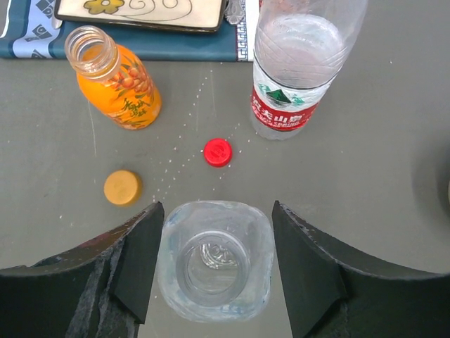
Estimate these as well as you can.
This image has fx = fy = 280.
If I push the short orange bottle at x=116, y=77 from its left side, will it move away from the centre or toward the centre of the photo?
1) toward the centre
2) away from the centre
1
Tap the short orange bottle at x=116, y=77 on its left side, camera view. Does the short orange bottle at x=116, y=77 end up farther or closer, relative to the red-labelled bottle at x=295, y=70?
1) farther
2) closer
2
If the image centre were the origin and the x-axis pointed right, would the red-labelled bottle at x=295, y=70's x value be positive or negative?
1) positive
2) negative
1
